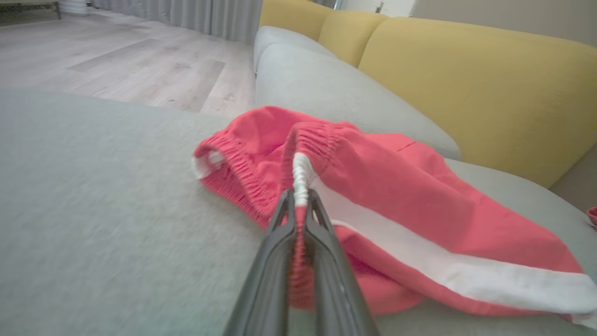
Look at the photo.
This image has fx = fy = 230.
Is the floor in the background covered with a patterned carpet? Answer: No, the floor is pale wood-look planks.
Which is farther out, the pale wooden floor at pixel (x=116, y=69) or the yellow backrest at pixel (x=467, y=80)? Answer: pale wooden floor
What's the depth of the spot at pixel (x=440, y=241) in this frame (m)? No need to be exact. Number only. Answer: 0.17
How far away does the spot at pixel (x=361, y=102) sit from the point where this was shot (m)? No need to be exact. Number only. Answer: 0.61
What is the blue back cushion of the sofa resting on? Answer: The back cushions are yellow, not blue.
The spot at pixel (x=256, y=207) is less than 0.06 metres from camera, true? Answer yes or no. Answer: No
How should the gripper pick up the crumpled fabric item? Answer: Pinch a raised fold gently and lift slowly so the fabric doesn't snag or slip.
